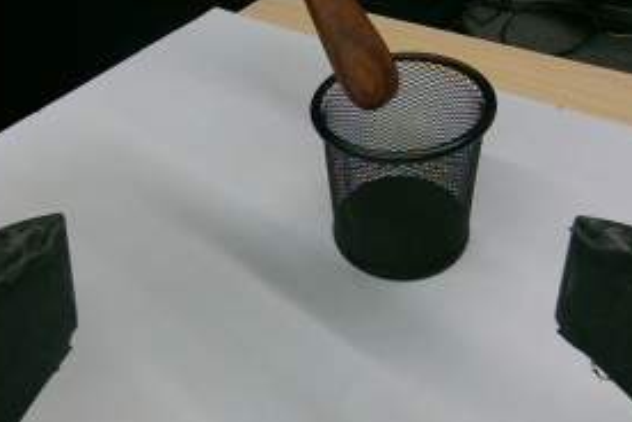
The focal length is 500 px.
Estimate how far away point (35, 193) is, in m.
0.405
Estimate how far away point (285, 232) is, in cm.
33.1
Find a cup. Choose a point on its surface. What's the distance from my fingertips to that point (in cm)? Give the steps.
Where the fingertips would meet: pixel (308, 228), depth ≈ 11.2 cm
Cup: pixel (417, 186), depth ≈ 23.7 cm
Forward = object depth - fingertip depth = 23.7 - 11.2 = 12.5 cm
Right of the fingertips ≈ 6.2 cm
Down from the fingertips ≈ -1.2 cm
Distance = √(forward² + right² + down²) = √(12.5² + 6.2² + (-1.2)²) = 14.0 cm
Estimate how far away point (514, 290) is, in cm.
27.2
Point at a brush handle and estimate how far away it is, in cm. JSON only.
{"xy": [360, 56], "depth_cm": 22.1}
